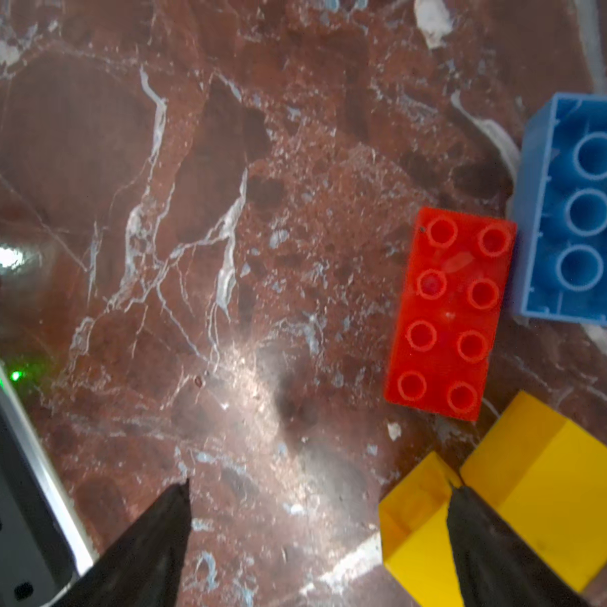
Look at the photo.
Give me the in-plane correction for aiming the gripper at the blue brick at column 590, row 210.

8.9 centimetres right, 6.4 centimetres up.

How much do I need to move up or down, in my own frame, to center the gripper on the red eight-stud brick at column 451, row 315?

3.4 centimetres up.

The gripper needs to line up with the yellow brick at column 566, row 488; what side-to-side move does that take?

7.5 centimetres right.

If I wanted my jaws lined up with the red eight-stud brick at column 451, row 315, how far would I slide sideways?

4.7 centimetres right.

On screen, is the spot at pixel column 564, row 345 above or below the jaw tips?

Above.

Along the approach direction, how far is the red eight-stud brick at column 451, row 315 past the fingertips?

3.8 centimetres.

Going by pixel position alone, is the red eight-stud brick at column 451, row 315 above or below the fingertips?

Above.

